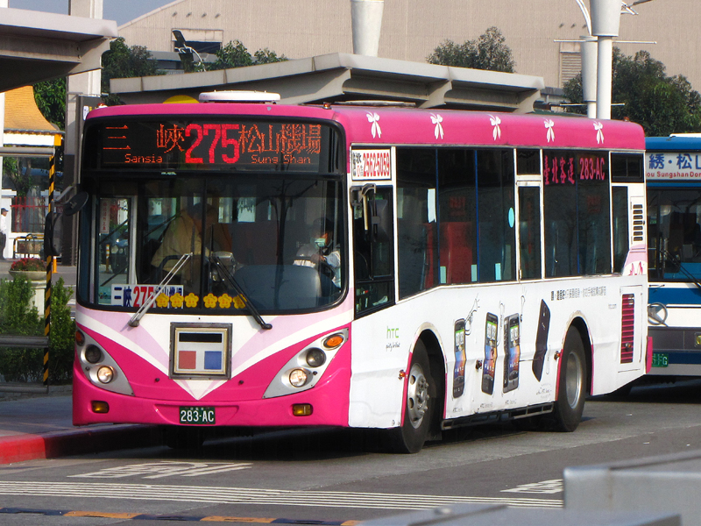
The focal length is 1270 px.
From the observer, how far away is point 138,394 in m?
9.38

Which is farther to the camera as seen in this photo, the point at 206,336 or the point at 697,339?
the point at 697,339

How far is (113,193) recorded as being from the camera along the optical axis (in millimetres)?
9688

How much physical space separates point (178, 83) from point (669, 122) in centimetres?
6097

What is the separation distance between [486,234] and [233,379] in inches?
114

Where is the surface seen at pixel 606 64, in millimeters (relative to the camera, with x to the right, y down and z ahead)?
(4817, -3730, 23844)

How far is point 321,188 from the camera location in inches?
367

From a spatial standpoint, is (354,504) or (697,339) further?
(697,339)

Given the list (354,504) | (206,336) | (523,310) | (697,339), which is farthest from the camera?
(697,339)

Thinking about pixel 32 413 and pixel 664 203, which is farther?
pixel 664 203

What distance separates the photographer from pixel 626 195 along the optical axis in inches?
520

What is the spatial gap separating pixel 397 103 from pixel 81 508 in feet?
16.4

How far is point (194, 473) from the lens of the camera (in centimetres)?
900

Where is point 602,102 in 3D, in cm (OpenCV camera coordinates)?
(474, -303, 2388)

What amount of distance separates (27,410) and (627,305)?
242 inches

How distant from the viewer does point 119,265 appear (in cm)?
962

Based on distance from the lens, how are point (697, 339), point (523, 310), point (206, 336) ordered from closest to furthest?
1. point (206, 336)
2. point (523, 310)
3. point (697, 339)

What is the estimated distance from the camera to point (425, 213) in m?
10.2

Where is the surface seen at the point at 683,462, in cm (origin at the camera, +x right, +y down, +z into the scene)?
(68, 41, 261)

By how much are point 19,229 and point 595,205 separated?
3606 cm

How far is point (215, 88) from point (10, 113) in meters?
27.3

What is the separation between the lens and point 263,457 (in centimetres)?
1012

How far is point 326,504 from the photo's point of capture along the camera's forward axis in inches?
296
